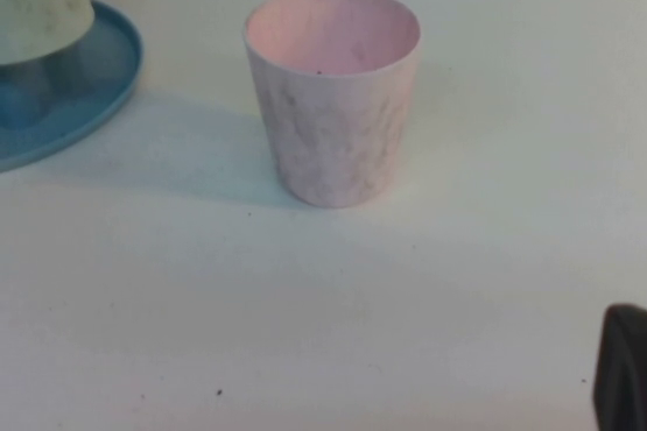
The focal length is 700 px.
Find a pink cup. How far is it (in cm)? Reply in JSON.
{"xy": [335, 49], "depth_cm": 36.9}
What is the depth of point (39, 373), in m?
0.28
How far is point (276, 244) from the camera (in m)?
0.34
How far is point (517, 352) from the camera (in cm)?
29.9
